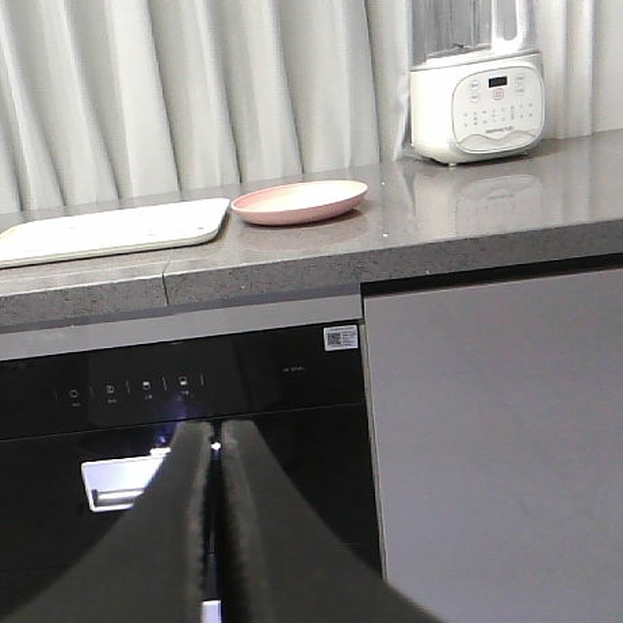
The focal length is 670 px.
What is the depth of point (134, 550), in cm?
7.6
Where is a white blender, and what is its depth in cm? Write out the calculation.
Pixel: (478, 64)
Endpoints: (411, 82), (542, 82)
Span in the image = 542 − 411 = 131 px
True span ≈ 21.0 cm
Distance = focal length × true span / span in the image = 670 × 21.0 / 131 = 107.4 cm
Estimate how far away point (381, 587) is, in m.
0.071
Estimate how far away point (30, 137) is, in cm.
137.5
